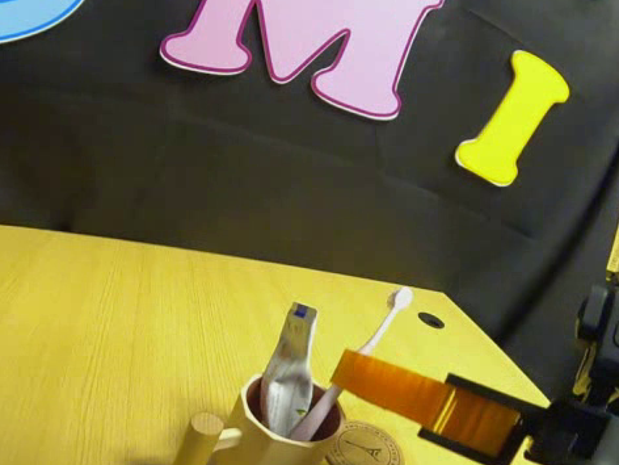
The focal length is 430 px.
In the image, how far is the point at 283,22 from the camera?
518 mm

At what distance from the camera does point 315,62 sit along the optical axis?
1.844 feet

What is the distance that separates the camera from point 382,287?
0.789 metres

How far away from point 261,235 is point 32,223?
37.4 centimetres

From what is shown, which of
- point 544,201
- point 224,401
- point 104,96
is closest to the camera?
point 224,401

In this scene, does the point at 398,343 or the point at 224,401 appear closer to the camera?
the point at 224,401

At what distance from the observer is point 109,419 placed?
0.285m

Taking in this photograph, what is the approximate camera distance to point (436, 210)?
751 millimetres

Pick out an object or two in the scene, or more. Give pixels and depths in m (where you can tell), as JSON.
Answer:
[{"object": "silver-white toothpaste tube", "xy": [289, 382], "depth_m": 0.276}, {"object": "slim white-and-pink toothbrush", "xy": [383, 329]}, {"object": "round brown printed coaster", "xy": [365, 452], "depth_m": 0.352}, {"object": "peg-like side handle", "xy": [196, 453], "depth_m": 0.222}]

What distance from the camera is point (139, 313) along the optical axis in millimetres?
452

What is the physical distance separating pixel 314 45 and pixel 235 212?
12.42 inches

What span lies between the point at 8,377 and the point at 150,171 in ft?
1.271

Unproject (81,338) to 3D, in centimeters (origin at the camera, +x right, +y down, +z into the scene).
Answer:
(-23.2, 11.7, 37.0)

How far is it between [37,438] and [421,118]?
0.689 meters

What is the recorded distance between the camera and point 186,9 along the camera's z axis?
47.1 cm

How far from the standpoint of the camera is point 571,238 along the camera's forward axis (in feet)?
2.806

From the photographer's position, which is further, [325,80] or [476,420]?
[325,80]

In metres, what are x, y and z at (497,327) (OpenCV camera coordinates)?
(0.480, 0.240, 0.955)
